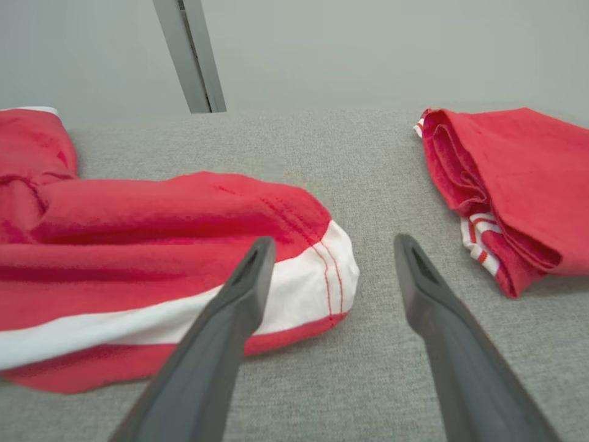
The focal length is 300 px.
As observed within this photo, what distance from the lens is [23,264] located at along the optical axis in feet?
0.476

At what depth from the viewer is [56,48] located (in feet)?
1.848

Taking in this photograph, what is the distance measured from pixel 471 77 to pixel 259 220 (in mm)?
648

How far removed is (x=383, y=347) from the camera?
136mm

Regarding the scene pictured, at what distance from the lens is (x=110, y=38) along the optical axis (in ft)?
1.815

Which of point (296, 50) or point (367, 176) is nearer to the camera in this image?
point (367, 176)

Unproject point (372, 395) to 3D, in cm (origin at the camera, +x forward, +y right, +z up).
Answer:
(12.3, 3.3, -7.3)

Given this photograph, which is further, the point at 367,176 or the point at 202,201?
the point at 367,176

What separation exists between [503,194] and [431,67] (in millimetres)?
526

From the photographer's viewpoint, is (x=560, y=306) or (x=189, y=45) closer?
(x=560, y=306)

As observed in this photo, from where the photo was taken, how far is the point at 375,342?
0.137 metres

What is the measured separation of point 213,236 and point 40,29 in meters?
0.660

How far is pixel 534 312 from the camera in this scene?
0.458ft

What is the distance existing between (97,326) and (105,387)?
30 millimetres

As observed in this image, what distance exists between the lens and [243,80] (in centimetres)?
60.1

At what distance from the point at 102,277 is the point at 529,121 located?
29.1cm

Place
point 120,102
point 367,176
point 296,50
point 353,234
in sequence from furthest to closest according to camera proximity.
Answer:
point 120,102
point 296,50
point 367,176
point 353,234

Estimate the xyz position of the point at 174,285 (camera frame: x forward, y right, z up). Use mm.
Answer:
(142, -54, -29)

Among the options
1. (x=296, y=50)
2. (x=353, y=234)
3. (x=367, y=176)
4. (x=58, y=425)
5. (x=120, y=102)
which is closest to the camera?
(x=58, y=425)

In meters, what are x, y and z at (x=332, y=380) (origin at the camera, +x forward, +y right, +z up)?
(0.129, 0.016, -0.068)

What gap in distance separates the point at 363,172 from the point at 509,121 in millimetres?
116

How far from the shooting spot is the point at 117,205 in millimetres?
143

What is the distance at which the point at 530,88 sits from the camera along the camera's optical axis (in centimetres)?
59.0
